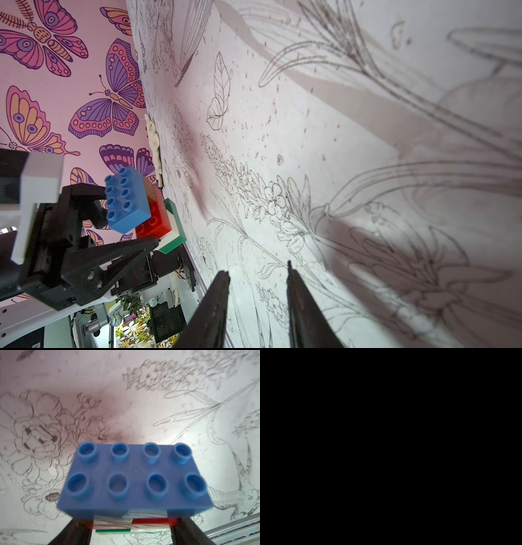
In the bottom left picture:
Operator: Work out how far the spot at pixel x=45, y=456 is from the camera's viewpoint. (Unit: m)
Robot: 0.143 m.
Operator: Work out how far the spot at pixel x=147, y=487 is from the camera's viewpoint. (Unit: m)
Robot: 0.045 m.
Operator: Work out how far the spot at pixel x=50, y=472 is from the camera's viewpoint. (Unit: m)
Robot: 0.151 m.
